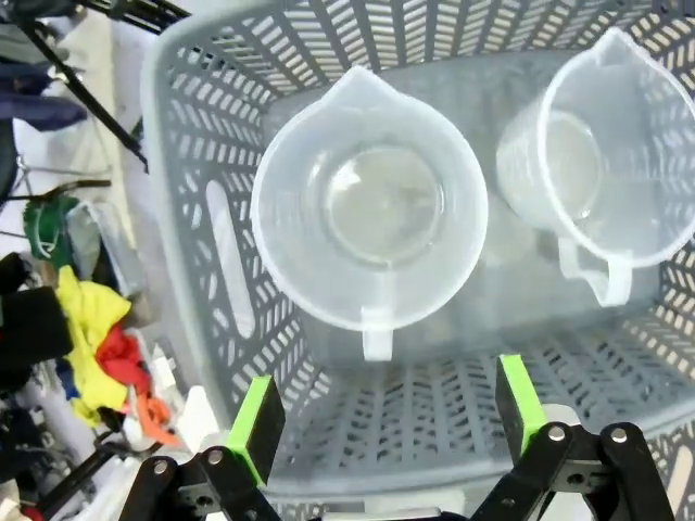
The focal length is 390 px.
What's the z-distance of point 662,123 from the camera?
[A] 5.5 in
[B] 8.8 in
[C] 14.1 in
[A] 5.5 in
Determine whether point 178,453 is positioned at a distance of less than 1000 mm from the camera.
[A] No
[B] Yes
[A] No
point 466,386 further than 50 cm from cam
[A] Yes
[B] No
[B] No
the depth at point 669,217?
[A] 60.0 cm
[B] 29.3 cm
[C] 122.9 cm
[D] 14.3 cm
[D] 14.3 cm
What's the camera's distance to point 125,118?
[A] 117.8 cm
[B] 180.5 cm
[A] 117.8 cm
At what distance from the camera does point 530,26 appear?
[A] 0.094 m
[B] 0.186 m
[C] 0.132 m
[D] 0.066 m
[B] 0.186 m
